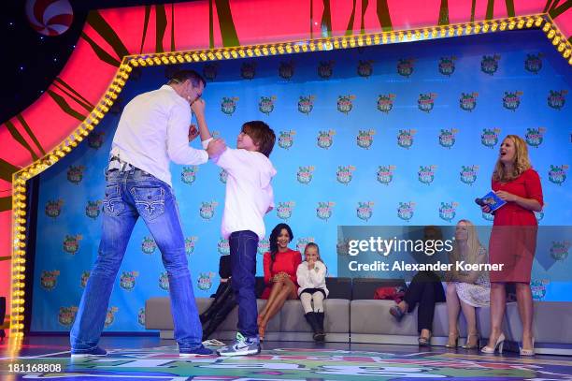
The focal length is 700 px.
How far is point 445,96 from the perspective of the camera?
25.7ft

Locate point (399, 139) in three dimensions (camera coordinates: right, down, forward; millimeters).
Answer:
(1273, -576, 7898)

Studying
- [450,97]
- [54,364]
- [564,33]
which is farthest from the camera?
[450,97]

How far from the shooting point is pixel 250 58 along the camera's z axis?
8.27 metres

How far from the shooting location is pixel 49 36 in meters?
7.02

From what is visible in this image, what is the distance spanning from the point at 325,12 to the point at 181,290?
380cm

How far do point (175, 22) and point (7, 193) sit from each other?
7.87ft

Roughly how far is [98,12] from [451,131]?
13.0 ft

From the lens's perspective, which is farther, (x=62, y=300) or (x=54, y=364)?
(x=62, y=300)

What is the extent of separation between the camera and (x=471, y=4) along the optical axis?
638 centimetres

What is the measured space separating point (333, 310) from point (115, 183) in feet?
10.9

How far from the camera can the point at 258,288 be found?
23.6 feet

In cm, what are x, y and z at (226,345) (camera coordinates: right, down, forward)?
(-48, 125, 568)

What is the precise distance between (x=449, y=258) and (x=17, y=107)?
4.43 metres

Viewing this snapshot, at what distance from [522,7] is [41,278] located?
19.6 feet

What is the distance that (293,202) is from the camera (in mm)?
8016

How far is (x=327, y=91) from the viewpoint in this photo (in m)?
8.08

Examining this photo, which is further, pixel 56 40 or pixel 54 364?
pixel 56 40

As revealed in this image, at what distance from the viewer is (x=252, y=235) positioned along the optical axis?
4.29 m

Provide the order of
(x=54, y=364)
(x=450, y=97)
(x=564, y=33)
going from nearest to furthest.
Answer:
(x=54, y=364)
(x=564, y=33)
(x=450, y=97)

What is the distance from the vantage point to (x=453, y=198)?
7723 millimetres

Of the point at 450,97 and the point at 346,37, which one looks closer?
the point at 346,37

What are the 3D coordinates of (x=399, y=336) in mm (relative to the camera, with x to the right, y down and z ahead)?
(1027, 1319, 6371)
